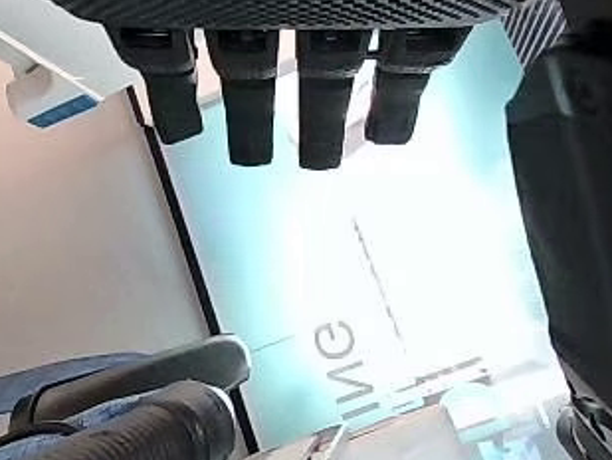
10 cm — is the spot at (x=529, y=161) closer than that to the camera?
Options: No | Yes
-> Yes
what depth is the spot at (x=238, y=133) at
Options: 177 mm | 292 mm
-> 177 mm
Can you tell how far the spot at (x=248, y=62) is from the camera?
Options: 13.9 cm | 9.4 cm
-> 13.9 cm
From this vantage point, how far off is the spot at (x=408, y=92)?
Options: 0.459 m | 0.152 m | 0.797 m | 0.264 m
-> 0.152 m
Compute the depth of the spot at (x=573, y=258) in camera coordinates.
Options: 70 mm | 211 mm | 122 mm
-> 70 mm
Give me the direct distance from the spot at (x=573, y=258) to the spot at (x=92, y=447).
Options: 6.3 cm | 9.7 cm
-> 9.7 cm
